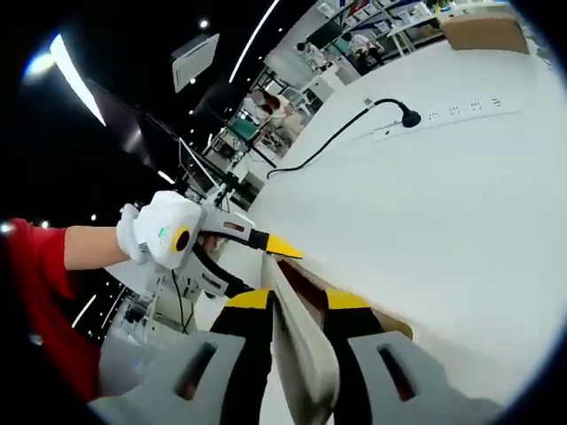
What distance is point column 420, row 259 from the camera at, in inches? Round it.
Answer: 6 in or so.
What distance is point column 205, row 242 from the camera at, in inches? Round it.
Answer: 8 in or so.
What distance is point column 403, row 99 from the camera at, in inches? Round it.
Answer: 13 in or so.
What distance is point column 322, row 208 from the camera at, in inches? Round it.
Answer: 13 in or so.
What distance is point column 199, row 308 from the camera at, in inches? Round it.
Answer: 19 in or so.
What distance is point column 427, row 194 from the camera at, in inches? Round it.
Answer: 7 in or so.
